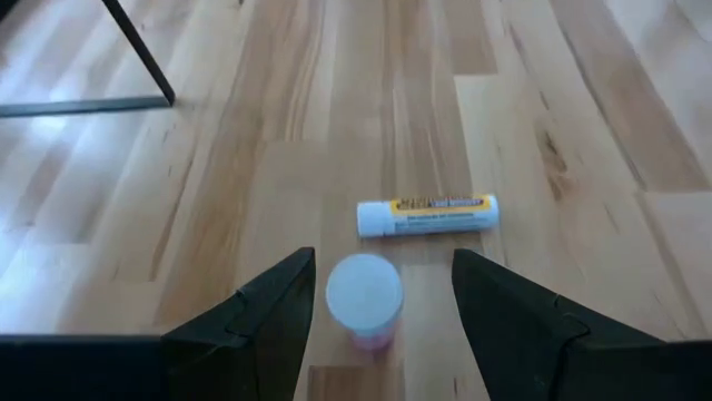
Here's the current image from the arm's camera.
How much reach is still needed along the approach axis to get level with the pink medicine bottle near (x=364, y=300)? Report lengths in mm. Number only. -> 6
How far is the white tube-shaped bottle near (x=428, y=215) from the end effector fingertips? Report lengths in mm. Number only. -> 84
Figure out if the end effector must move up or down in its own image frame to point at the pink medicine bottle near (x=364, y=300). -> down
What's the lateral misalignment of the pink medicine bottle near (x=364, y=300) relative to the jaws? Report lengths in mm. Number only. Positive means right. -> -8
